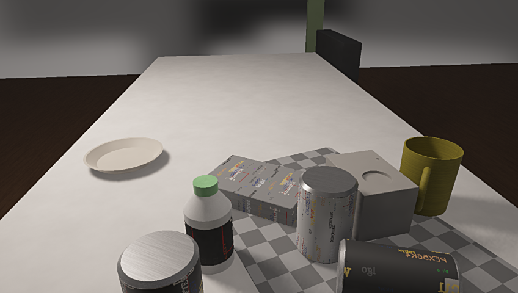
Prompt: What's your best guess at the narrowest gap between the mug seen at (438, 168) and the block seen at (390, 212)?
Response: 0.3 in

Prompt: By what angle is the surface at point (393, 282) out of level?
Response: 58°

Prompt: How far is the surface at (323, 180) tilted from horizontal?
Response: 0°

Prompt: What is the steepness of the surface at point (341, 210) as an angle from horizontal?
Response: 90°

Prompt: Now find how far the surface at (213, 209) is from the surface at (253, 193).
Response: 5.7 in

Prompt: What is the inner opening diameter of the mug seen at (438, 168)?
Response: 3.1 in

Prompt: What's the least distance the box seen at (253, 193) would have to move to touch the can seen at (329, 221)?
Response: 0.8 in

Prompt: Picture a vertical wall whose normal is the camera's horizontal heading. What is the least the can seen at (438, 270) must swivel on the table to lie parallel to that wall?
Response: 13°

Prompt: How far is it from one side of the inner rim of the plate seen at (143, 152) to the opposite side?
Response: 5.8 in

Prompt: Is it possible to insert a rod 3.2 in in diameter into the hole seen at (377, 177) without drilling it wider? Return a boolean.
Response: false

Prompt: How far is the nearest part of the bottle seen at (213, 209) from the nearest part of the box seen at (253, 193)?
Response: 3.0 in

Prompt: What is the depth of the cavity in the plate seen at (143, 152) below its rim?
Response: 0.6 in

